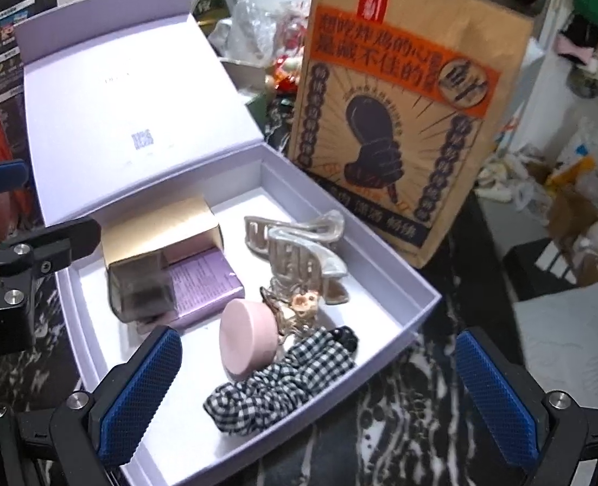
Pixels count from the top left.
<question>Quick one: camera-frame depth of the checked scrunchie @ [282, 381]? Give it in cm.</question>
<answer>The camera is 17.6 centimeters from the checked scrunchie @ [282, 381].</answer>
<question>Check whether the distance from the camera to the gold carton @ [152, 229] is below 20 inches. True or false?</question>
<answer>true</answer>
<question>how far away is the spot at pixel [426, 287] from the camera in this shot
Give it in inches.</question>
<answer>About 8.4 inches.</answer>
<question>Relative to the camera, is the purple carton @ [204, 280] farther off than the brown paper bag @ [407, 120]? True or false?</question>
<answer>true</answer>
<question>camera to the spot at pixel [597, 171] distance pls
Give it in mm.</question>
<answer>Maybe 1239 millimeters.</answer>
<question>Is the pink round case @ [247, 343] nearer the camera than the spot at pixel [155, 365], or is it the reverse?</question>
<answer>The spot at pixel [155, 365] is nearer.</answer>
